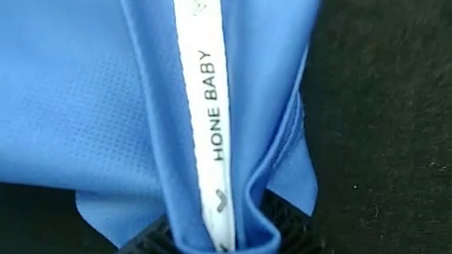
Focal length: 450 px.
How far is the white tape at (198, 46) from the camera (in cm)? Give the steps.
True size ≈ 1.1 cm
Edges: (183, 76), (226, 70)
Size in the image = sqrt((226 - 183)^2 + (76 - 70)^2) = 43 px
Distance from the camera = focal length * true size / size in the image = 450 * 1.1 / 43 = 11.5 cm
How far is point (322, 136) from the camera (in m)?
0.205
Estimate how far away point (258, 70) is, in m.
0.117
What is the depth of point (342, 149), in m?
0.208
